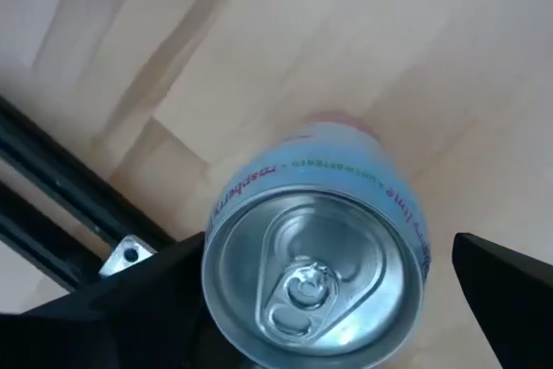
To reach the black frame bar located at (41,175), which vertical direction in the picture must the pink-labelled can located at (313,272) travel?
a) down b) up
b

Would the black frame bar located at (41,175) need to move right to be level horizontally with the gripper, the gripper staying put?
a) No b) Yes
b

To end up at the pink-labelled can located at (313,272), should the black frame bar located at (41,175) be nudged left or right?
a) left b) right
b

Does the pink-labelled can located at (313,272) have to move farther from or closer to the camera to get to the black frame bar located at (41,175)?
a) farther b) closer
a

